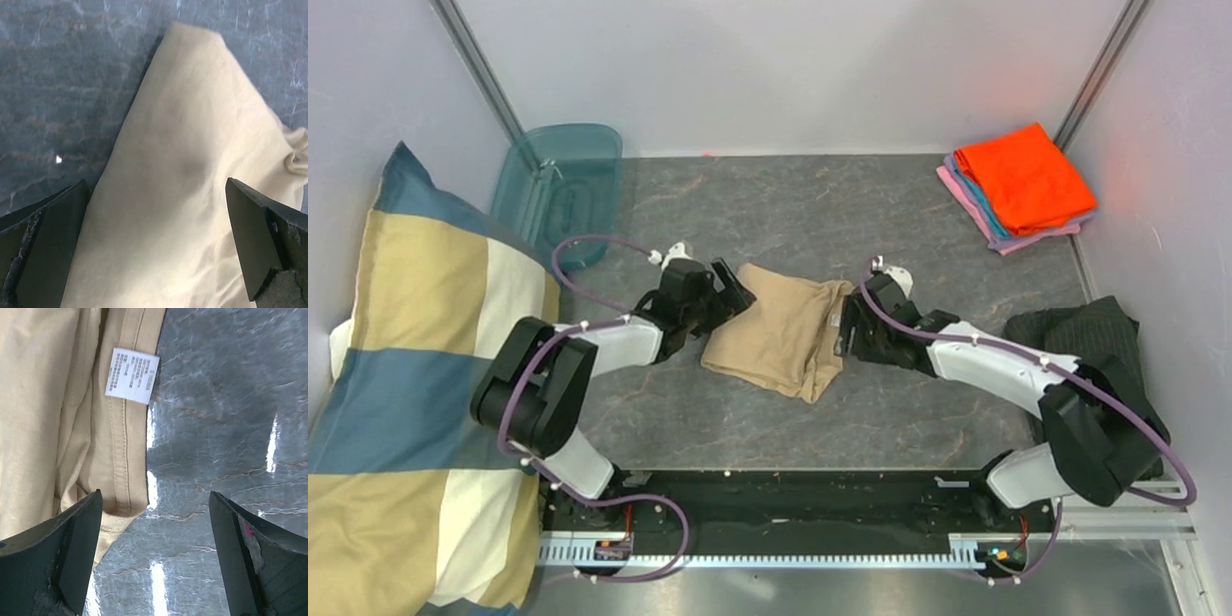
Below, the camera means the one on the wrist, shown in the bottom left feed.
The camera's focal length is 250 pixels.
the white label near 132,375 physical width: 3 cm
the white label near 132,375 depth (from camera): 16 cm
